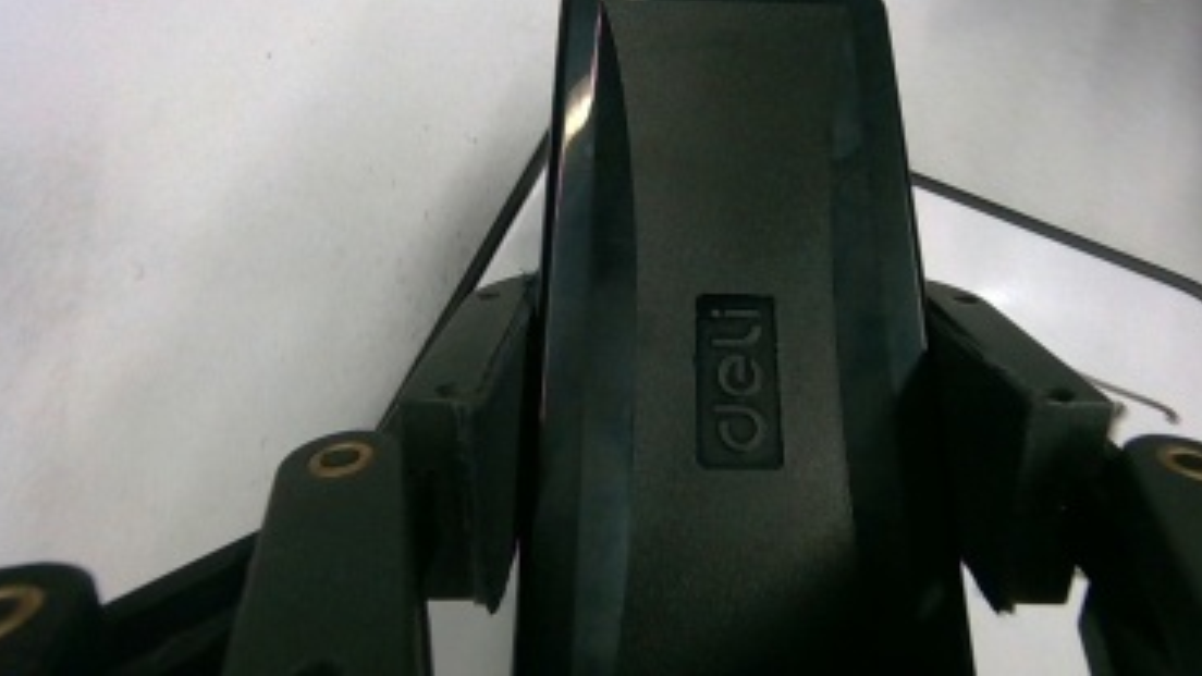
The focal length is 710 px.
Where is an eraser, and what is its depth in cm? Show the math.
Position in the image: (723, 334)
Edge pixels: (543, 323), (922, 323)
Apparent span = 922 - 543 = 379 px
Physical span ≈ 4.2 cm
Distance = focal length * physical span / apparent span = 710 * 4.2 / 379 = 7.9 cm
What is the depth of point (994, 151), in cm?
17.0
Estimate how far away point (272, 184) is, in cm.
15.0
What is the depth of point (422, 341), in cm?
13.9
